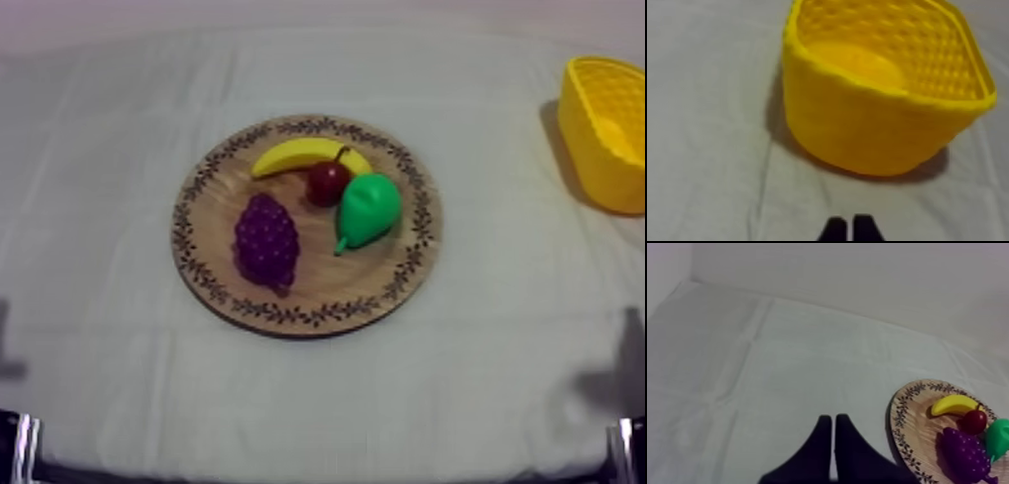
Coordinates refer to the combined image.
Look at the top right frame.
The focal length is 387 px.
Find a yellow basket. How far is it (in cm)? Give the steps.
Pixel: (858, 126)
Endpoints: (783, 43), (986, 110)
Apparent size = √((986 − 783)² + (110 − 43)²) = 214 px
Actual size ≈ 15.2 cm
Depth = focal length × actual size ÷ apparent size = 387 × 15.2 ÷ 214 = 27.5 cm
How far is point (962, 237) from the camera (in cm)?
31.9
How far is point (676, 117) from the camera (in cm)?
30.0
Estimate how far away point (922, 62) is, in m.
0.42
